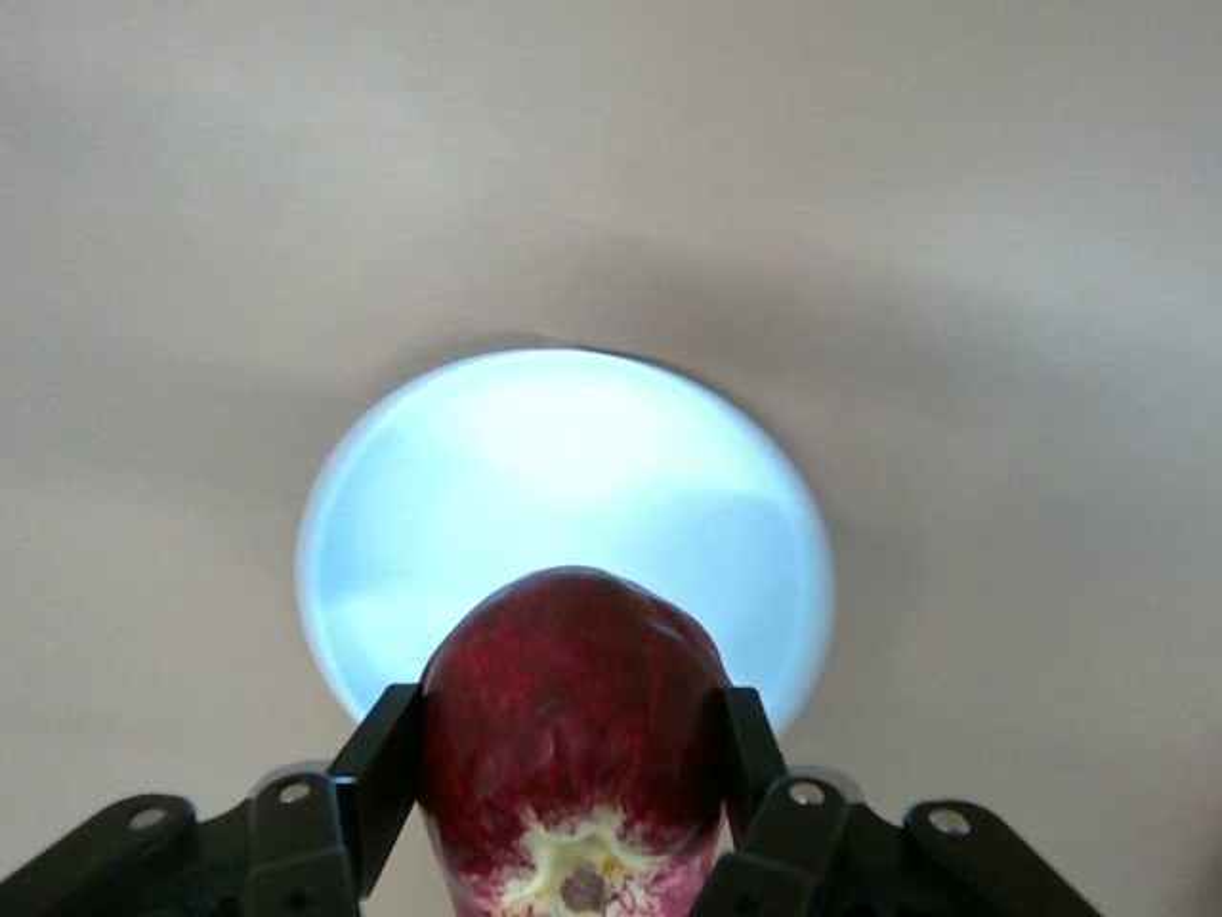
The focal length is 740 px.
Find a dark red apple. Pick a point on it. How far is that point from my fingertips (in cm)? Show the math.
Where the fingertips would meet: at (570, 746), depth: about 16.4 cm
Dark red apple: at (569, 801), depth: about 12.2 cm
Forward = object depth - fingertip depth = 12.2 - 16.4 = -4.2 cm
Right of the fingertips: about 0.3 cm
Down from the fingertips: about -0.7 cm
Total distance = sqrt(forward^2 + right^2 + down^2) = sqrt((-4.2)^2 + 0.3^2 + (-0.7)^2) = 4.3 cm
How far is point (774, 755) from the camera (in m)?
0.128
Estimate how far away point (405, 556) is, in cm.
30.0
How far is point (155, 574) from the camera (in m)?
0.312
